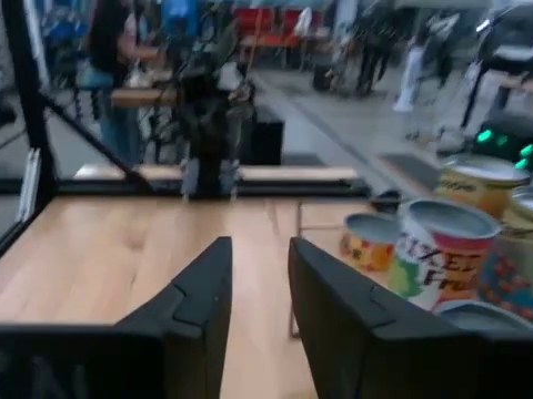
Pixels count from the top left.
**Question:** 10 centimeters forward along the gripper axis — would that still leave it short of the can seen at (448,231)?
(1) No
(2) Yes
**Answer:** (2) Yes

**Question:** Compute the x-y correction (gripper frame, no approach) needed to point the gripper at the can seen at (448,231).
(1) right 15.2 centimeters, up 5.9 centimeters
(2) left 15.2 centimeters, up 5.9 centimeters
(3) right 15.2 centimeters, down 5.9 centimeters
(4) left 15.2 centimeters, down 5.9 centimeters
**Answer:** (3) right 15.2 centimeters, down 5.9 centimeters

